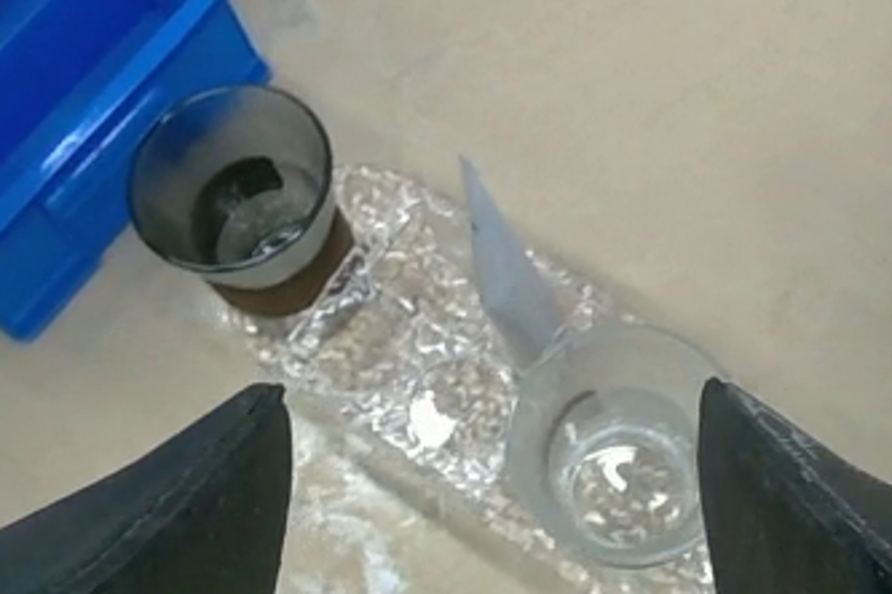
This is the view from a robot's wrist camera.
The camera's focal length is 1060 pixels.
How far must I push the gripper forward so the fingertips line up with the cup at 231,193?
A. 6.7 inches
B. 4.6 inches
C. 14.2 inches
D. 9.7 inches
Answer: D. 9.7 inches
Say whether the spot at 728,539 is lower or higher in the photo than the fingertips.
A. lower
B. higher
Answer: A. lower
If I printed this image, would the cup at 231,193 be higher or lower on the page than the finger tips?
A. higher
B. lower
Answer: A. higher
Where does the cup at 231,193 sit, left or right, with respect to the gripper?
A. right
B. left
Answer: B. left
